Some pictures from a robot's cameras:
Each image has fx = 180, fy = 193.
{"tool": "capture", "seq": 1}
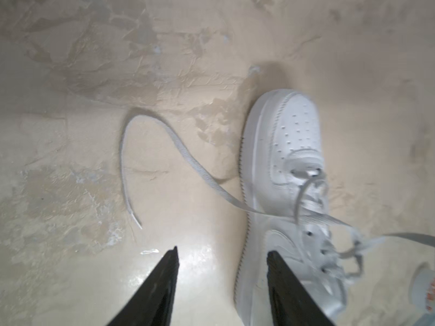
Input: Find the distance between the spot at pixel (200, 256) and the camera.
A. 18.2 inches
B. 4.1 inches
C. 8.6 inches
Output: C. 8.6 inches
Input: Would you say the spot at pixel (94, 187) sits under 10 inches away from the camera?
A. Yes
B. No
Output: A. Yes
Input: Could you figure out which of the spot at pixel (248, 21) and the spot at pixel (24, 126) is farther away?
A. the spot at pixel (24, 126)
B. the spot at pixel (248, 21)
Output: B. the spot at pixel (248, 21)
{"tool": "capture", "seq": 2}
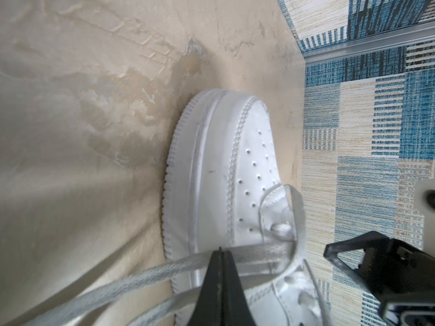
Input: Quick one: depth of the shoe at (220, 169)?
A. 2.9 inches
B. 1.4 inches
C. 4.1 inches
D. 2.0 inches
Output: C. 4.1 inches
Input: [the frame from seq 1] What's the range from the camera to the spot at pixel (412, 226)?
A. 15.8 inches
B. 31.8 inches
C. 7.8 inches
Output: A. 15.8 inches
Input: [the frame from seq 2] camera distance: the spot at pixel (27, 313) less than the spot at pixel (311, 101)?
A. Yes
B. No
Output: A. Yes
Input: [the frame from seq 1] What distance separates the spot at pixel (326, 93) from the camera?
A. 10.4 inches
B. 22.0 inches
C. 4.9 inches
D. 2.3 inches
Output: A. 10.4 inches
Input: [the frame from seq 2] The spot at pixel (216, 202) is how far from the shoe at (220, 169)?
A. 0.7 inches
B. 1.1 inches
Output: A. 0.7 inches
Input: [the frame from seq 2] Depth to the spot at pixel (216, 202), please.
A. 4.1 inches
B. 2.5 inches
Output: A. 4.1 inches
